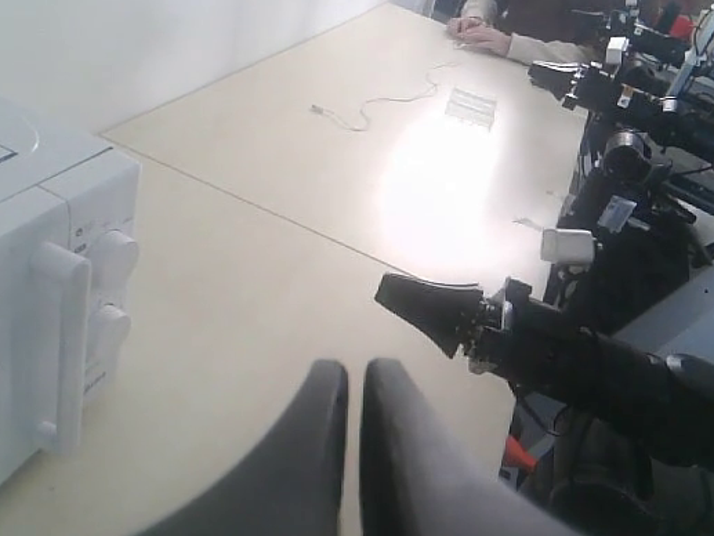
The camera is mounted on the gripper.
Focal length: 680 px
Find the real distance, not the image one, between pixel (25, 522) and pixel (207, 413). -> approx 7.0 inches
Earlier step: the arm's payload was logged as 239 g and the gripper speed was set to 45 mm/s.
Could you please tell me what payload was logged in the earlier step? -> The logged payload was 239 g.
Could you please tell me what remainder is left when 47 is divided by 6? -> The remainder is 5.
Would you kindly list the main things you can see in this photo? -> White appliance, pale table, robot arms, cable, hands.
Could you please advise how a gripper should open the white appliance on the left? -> Grip the handle and pull gently.
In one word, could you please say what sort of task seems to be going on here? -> Robotics
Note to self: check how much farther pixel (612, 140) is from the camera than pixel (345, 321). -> 12.5 inches farther.
